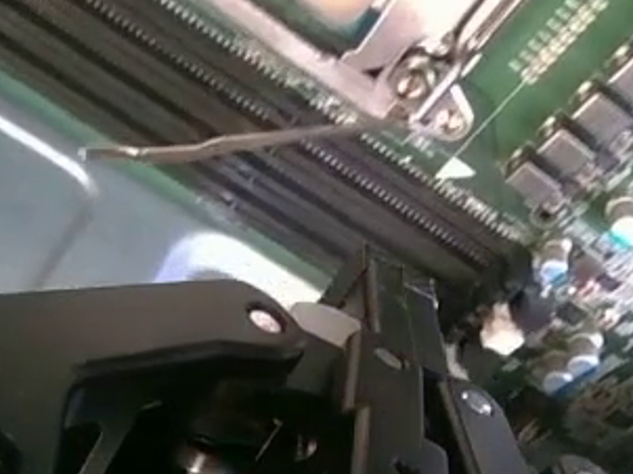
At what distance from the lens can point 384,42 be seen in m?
0.17

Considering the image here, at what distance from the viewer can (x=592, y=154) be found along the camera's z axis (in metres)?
0.17

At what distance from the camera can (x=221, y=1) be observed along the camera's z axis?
17.3 cm

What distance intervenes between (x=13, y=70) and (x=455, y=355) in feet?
0.41

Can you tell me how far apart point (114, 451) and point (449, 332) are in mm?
123

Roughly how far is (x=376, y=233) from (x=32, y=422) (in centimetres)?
13.8

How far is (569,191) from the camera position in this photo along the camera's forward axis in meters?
0.18

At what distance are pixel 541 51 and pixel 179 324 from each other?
0.331 feet

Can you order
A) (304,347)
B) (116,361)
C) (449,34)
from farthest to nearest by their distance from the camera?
(449,34) > (304,347) > (116,361)

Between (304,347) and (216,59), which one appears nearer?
(304,347)

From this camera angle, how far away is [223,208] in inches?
8.28

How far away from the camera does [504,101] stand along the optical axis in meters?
0.17

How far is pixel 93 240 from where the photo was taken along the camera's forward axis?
19.5cm

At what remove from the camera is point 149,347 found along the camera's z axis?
0.302 feet

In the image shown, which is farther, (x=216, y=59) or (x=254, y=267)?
(x=254, y=267)

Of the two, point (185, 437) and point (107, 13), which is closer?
point (185, 437)

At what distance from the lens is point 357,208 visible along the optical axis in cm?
20.0

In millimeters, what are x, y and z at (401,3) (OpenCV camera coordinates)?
(16, -43, 158)

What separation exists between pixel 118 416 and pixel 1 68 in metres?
0.13

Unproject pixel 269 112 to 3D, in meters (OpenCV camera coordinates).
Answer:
(-0.010, -0.027, 0.189)

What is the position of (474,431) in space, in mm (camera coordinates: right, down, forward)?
(21, 26, 109)

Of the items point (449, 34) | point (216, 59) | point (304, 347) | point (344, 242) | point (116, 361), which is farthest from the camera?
point (344, 242)

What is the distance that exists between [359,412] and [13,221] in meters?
0.12
